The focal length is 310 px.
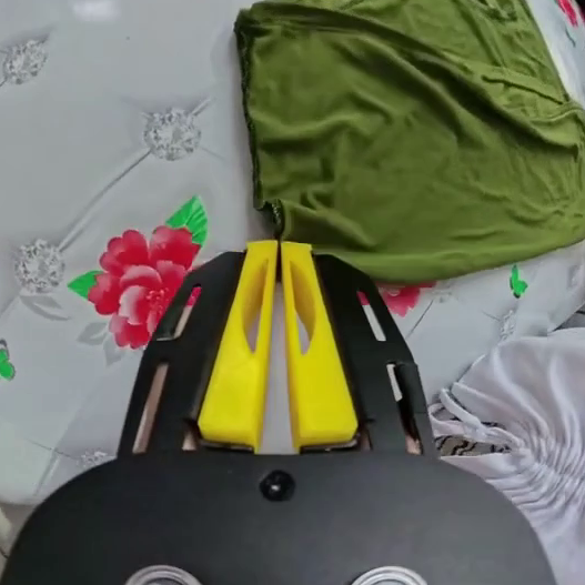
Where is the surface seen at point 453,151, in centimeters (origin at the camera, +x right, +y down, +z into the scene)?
(14.8, -12.2, 24.1)

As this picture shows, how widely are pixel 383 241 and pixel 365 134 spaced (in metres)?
0.083

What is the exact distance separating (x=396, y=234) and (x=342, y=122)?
0.096 meters

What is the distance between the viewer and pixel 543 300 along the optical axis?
322 millimetres

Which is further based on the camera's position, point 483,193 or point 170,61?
point 483,193

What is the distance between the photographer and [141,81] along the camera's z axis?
6.06 inches

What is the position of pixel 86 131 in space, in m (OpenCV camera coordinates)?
(-0.129, -0.095, 0.150)

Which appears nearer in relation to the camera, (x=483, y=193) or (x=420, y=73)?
(x=420, y=73)

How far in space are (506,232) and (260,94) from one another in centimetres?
27.2

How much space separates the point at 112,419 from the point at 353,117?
0.278 metres

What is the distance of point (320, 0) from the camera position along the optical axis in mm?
176

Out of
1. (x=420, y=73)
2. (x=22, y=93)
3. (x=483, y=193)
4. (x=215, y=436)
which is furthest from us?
(x=483, y=193)

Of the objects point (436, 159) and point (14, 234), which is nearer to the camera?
point (14, 234)

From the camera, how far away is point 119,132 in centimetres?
15.8

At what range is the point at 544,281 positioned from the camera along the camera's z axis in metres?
0.318

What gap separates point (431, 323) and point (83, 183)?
0.283 metres

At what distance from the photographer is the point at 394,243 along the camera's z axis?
0.770 feet

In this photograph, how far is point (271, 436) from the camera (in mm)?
225

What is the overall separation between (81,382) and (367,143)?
26.7 centimetres

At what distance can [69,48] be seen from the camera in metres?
0.131

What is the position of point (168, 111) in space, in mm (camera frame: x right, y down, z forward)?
(-79, -111, 164)

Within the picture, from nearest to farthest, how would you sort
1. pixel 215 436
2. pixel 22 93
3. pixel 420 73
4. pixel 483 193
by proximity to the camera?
1. pixel 215 436
2. pixel 22 93
3. pixel 420 73
4. pixel 483 193

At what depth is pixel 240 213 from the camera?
0.193 m
